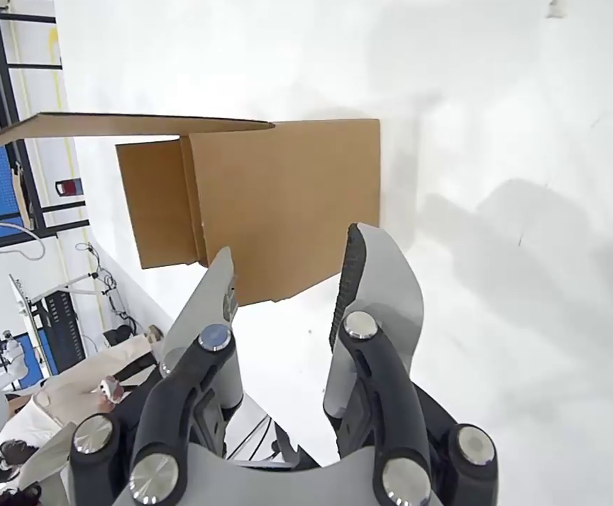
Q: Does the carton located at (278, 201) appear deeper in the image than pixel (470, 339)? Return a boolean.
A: False
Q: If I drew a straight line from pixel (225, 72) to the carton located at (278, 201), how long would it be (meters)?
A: 0.175
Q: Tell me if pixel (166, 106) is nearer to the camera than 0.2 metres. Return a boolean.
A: False
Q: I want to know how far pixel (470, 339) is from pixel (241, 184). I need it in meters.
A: 0.144
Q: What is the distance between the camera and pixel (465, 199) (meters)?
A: 0.166
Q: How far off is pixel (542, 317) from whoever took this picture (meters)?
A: 0.155
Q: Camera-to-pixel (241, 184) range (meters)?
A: 0.140
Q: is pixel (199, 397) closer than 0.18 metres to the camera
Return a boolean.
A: True
